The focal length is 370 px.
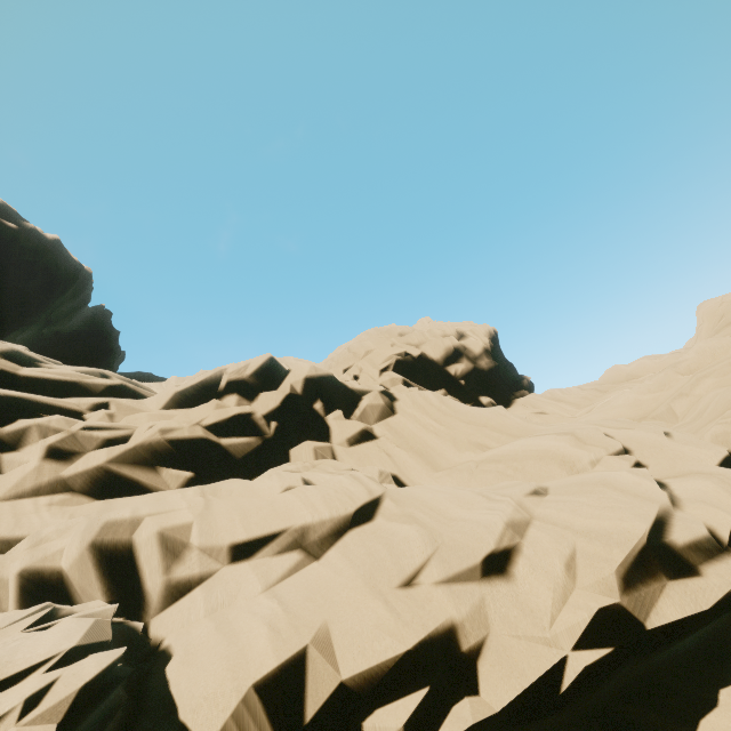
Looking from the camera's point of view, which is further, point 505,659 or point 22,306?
point 22,306

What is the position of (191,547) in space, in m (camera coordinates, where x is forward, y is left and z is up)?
(6.96, 3.32, -3.47)

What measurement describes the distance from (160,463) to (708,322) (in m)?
31.8

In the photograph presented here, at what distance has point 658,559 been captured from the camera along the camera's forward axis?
543 centimetres

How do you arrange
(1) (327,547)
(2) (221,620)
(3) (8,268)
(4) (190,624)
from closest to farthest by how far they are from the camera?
(2) (221,620), (4) (190,624), (1) (327,547), (3) (8,268)

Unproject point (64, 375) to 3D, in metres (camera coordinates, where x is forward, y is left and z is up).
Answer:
(13.90, 11.44, -0.37)

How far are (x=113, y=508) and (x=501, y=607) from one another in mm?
8175

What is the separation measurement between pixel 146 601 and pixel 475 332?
23.6 m

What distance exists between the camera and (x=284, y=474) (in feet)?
29.4

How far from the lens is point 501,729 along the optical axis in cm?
526

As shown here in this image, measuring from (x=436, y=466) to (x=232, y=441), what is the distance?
6747 millimetres

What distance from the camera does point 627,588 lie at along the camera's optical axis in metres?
5.29

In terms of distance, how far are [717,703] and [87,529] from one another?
10.2 meters

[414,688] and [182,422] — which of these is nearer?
[414,688]

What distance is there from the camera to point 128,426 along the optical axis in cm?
1139

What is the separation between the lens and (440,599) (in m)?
5.79

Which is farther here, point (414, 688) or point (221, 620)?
point (221, 620)

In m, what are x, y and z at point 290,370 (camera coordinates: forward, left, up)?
(14.57, 2.98, -0.20)

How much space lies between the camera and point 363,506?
7711 millimetres

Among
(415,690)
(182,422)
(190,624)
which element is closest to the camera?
(415,690)

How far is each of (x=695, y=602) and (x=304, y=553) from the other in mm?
6111

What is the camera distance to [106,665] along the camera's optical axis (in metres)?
3.63

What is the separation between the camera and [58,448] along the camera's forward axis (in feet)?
33.4
